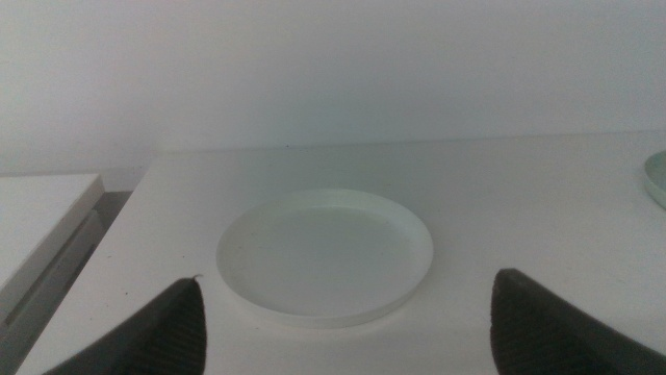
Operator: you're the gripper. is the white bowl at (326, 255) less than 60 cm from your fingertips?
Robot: yes
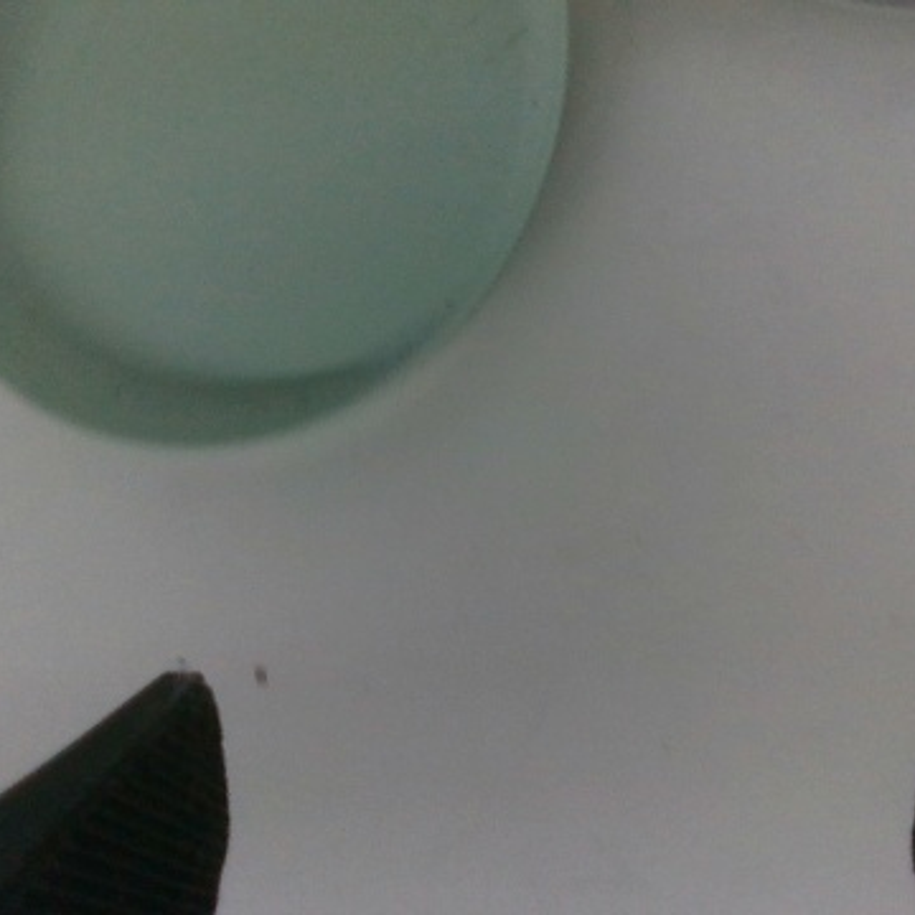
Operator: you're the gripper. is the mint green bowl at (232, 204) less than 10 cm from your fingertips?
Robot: no
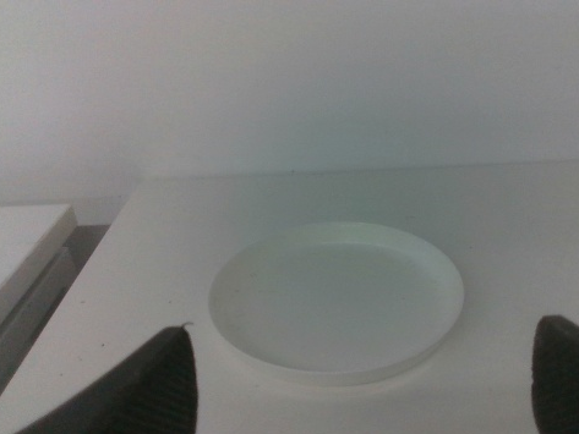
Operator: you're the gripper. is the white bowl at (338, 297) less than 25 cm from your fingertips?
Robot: no
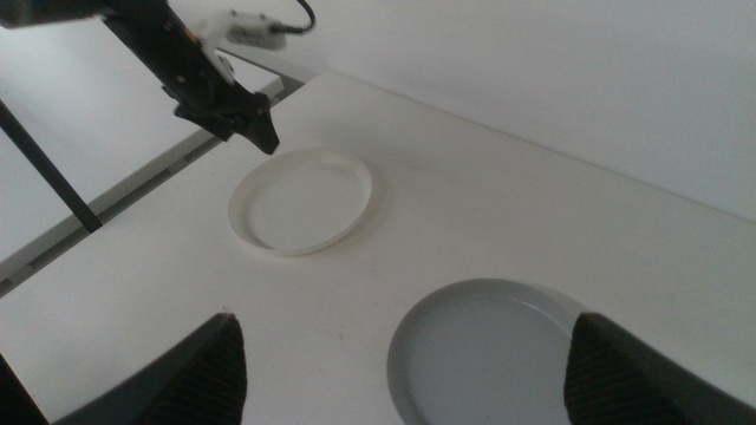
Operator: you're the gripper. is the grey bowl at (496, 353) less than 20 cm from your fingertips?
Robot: no
